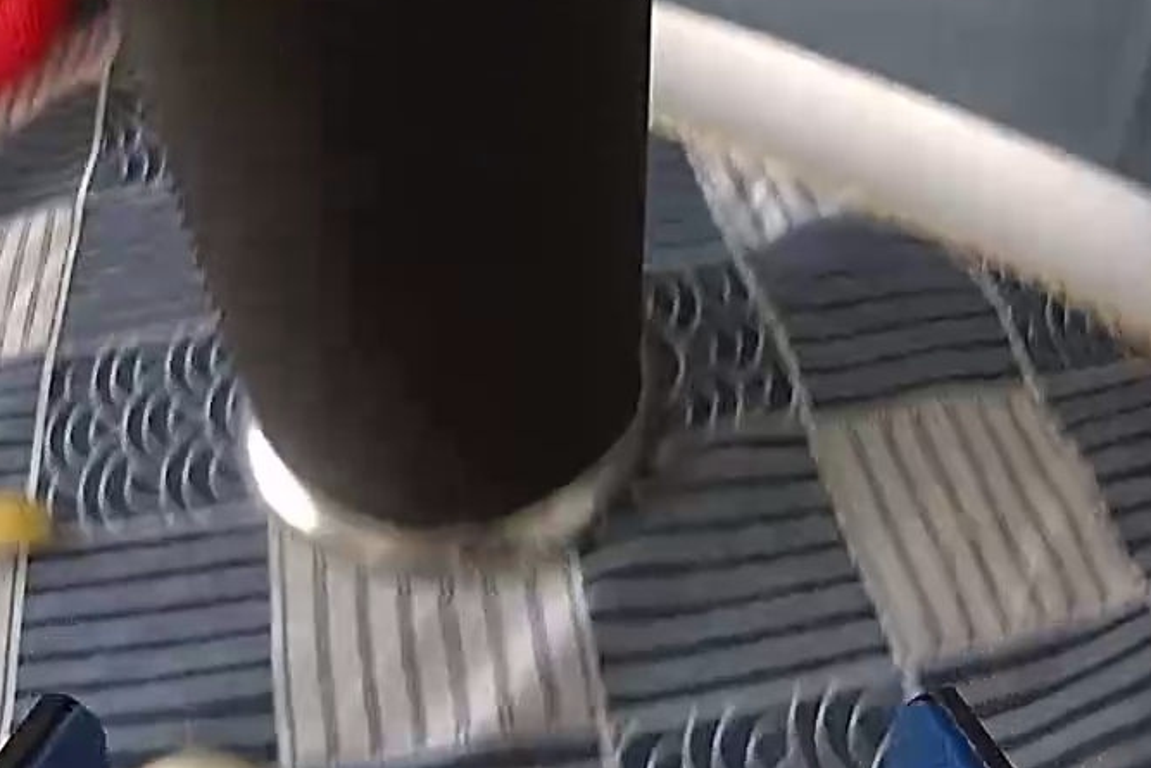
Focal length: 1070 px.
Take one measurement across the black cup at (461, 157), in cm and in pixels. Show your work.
Real span ≈ 9.4 cm
Edge pixels: (169, 157), (646, 157)
Apparent span = 646 - 169 = 477 px
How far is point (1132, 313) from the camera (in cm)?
30.4
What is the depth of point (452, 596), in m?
0.261
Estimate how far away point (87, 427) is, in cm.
30.7
